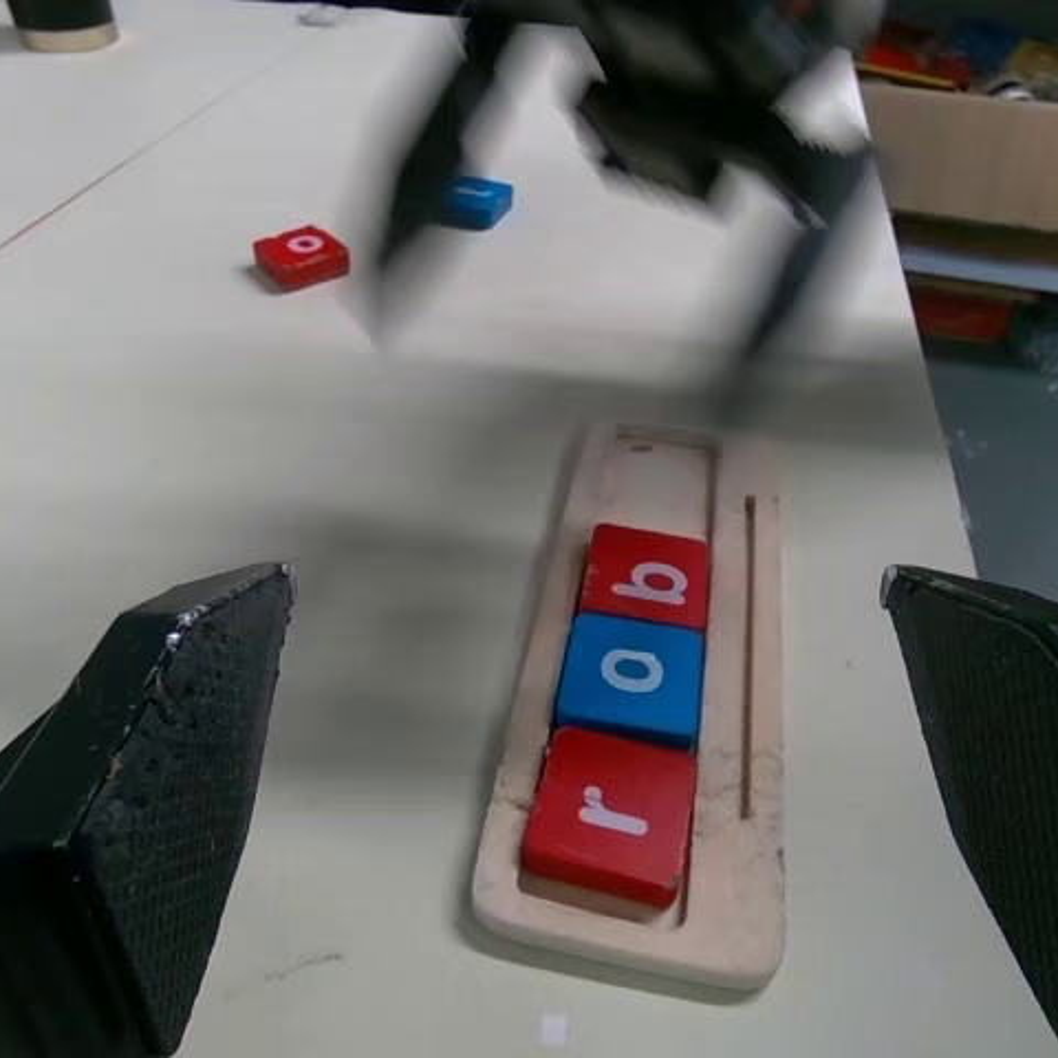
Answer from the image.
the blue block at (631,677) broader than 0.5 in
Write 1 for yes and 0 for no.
1

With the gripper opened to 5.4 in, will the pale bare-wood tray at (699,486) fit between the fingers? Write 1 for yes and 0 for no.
1

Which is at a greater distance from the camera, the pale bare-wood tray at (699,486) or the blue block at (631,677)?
Of the pale bare-wood tray at (699,486) and the blue block at (631,677), the camera is farther from the pale bare-wood tray.

